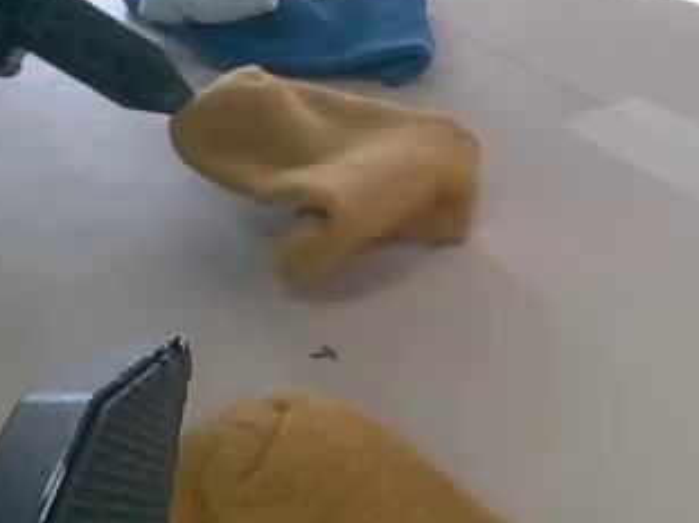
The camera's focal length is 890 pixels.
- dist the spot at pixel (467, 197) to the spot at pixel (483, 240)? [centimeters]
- 1.8 centimeters
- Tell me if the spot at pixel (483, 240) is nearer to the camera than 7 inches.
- no
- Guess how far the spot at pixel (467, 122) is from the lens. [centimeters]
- 41.5 centimeters
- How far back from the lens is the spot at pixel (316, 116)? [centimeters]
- 33.5 centimeters
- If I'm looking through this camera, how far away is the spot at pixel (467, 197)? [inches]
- 12.7 inches
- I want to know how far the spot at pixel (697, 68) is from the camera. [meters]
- 0.467 meters
